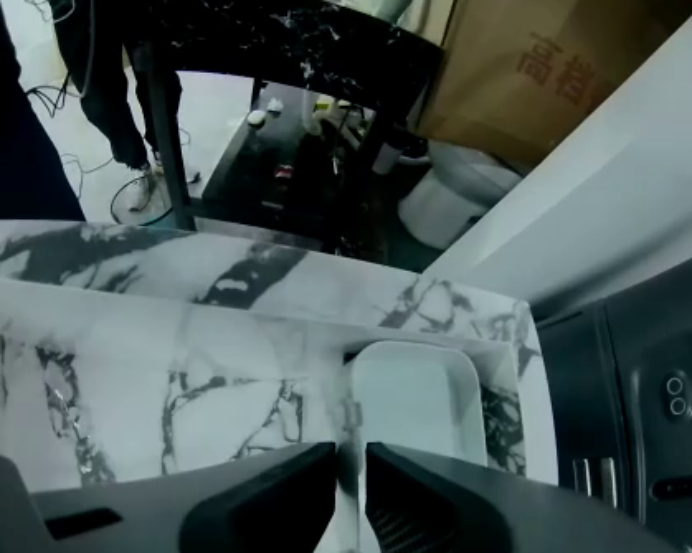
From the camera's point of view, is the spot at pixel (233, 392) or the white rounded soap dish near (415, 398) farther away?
the spot at pixel (233, 392)
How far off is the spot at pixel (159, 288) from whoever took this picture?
around 0.074m
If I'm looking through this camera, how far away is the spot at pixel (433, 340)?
around 0.105m
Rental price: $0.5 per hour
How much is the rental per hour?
The rental is $0.5 per hour.
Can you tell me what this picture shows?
A black gripper hangs over a white marble-patterned surface that holds a white rectangular container with rounded corners.
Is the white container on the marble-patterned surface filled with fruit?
No, it isn't.
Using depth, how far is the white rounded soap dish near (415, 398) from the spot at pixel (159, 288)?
around 0.125m
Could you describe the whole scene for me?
In the foreground, a dark two-fingered gripper reaches over a white surface with dark marble veining, where a white rounded container sits. Behind it is a black marble-patterned table with assorted items underneath, next to a cardboard box and a white bin. Someone in dark trousers is standing in the background, with cables on the floor near their feet.
